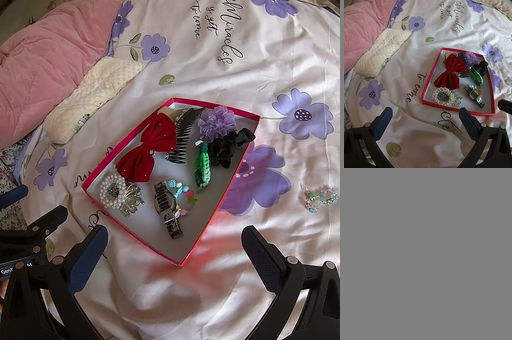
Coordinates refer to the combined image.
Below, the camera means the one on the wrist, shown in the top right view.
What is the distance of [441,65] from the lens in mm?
309

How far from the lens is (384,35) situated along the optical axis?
453 millimetres

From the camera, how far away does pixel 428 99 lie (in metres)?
0.22

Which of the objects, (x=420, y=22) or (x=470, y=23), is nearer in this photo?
(x=470, y=23)

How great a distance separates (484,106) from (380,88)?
368 millimetres

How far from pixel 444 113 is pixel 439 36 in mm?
455

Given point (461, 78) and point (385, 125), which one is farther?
point (461, 78)

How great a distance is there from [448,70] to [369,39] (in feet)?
1.67

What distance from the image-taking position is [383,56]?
345 millimetres

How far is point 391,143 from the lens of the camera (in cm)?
16.3

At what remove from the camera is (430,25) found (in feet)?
1.50

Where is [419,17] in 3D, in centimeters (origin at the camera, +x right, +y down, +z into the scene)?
(-5.9, -48.5, 42.9)

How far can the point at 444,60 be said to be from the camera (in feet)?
1.06

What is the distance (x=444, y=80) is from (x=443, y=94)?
46mm

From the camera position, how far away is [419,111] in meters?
0.19

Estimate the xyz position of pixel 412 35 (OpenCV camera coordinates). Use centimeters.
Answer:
(-10.9, -33.9, 47.8)

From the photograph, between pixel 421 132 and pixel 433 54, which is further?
pixel 433 54
